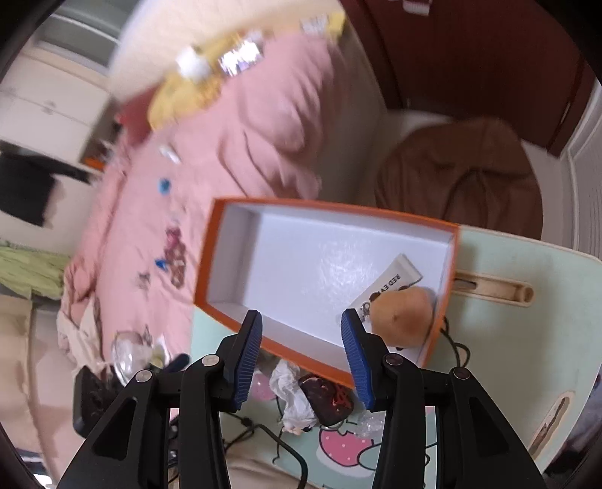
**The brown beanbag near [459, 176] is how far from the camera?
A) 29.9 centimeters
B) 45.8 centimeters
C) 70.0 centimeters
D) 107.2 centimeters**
B

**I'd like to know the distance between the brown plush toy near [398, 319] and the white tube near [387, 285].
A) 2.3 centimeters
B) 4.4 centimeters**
B

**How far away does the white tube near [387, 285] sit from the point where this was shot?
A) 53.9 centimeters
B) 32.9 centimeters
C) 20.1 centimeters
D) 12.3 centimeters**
C

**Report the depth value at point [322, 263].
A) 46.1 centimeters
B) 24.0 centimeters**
B

